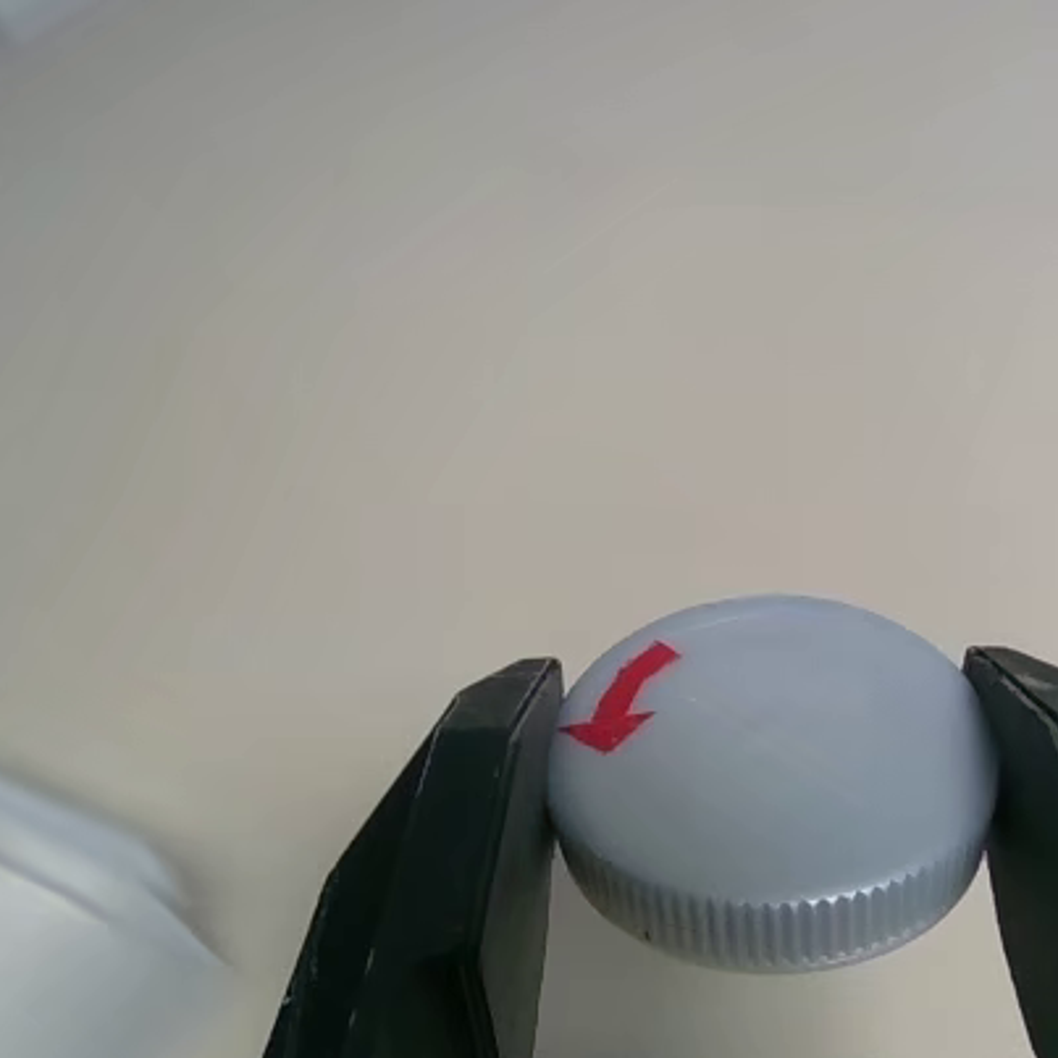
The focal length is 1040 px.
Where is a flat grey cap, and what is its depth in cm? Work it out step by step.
Position in the image: (773, 773)
Edges: (550, 784), (996, 784)
Size in pixels = 996 - 550 = 446 px
Physical size ≈ 4.8 cm
Distance = focal length · physical size / size in pixels = 1040 · 4.8 / 446 = 11.2 cm
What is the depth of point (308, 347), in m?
0.394
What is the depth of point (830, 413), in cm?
31.6
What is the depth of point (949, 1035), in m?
0.197
